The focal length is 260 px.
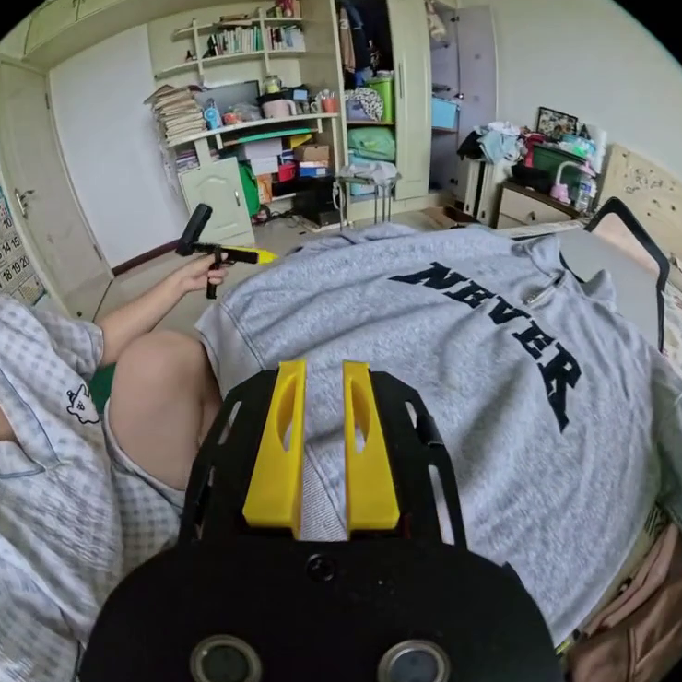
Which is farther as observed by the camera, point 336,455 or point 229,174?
point 229,174

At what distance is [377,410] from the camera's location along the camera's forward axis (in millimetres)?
90

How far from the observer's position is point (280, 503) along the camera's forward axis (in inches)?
2.25

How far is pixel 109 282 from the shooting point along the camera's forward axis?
192.5 centimetres

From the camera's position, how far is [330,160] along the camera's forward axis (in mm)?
1822

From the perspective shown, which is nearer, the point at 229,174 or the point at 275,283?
the point at 275,283

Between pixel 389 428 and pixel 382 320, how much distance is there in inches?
10.94

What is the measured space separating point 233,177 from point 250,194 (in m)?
0.291

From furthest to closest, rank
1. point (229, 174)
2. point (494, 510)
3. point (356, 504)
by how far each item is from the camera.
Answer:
point (229, 174) > point (494, 510) > point (356, 504)

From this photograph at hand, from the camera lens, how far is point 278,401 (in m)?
0.091

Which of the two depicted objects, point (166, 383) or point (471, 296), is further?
point (471, 296)

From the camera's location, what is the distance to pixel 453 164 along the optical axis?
2.284 metres

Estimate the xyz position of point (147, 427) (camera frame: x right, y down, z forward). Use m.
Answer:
(-0.268, 0.114, 0.286)

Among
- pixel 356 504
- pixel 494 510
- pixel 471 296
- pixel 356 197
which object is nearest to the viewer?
pixel 356 504

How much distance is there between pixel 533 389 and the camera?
0.850ft

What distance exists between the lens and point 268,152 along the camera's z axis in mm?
1759

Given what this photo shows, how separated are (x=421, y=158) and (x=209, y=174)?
1.767m

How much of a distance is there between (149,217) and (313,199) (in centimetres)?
154.6

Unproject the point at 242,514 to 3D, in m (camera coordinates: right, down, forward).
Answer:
(-0.025, 0.044, 0.055)

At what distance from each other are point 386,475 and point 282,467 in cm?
3.0

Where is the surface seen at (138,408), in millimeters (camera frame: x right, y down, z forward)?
(-275, 86, 279)

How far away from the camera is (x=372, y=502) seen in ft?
0.194

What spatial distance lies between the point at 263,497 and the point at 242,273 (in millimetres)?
1746
